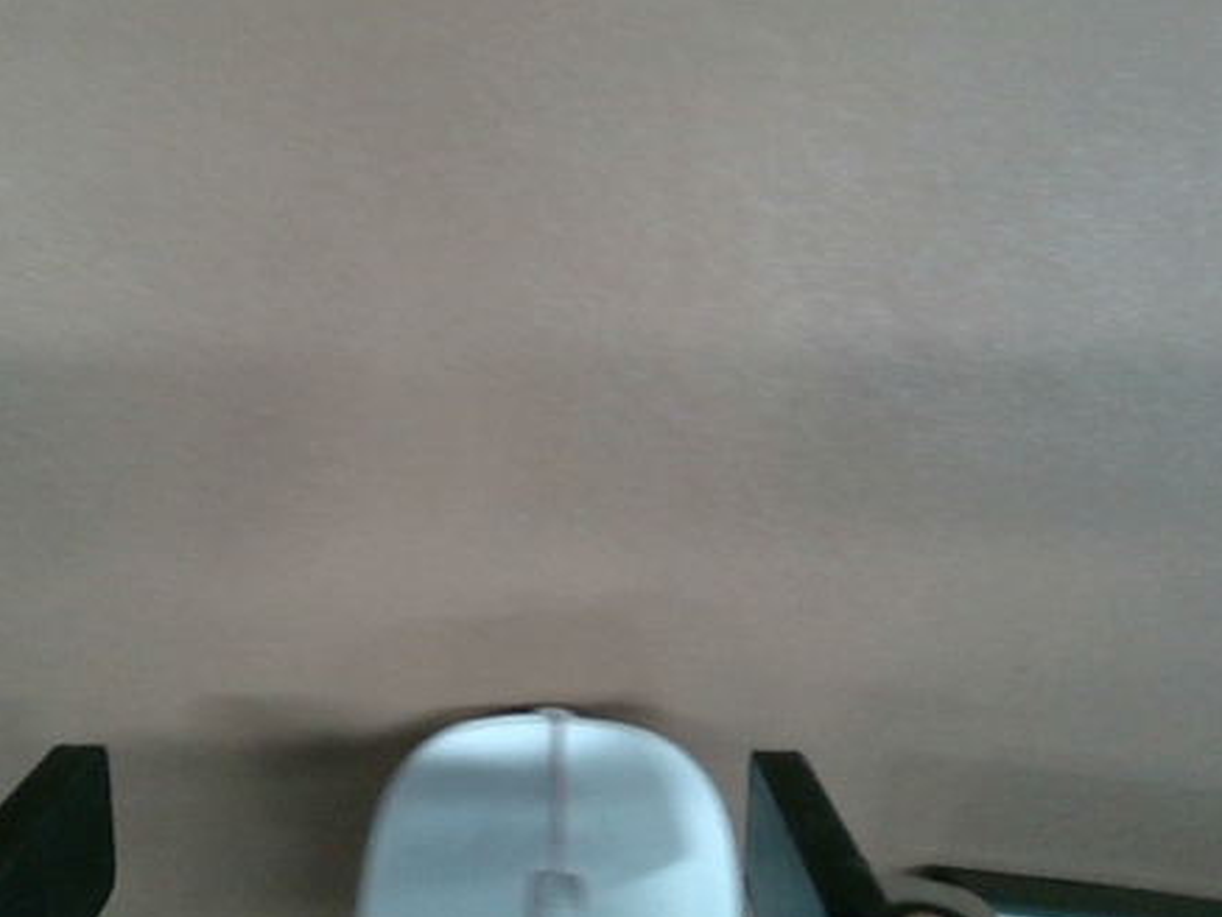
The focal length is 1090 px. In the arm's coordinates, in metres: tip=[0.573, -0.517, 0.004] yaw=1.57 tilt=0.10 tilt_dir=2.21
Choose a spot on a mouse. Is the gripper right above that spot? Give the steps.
Mouse: at (546, 898)
Going straight down, the gripper lands at: (430, 818)
Gap right in the image: about 0.016 m
Gap up in the image: about -0.007 m
Image right, in the arm's axes = (cos(yaw), sin(yaw)) = (cos(1.57), sin(1.57)) = (0.001, 1.000)
Image up, in the arm's axes = (-sin(yaw), cos(yaw)) = (-1.000, 0.001)
Move = gap right * image right + gap up * image up = 0.016 * (0.001, 1.000) + (-0.007) * (-1.000, 0.001) = (0.007, 0.016) m
Target = tip + move = (0.573, -0.517) + (0.007, 0.016) = (0.580, -0.501) m
Distance to move = sqrt(0.007^2 + 0.016^2) = 0.017 m
Lined up (within 0.02 m)? 0.017 < 0.02, so yes
